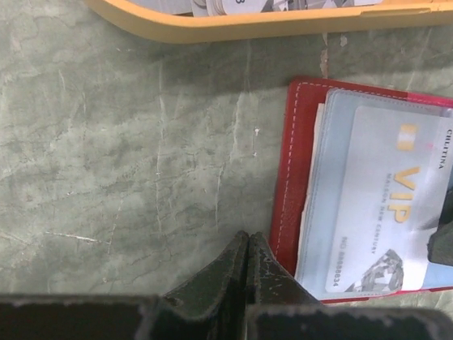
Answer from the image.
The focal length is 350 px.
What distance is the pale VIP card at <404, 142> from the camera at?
~0.154 m
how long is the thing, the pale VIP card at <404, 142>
~0.087 m
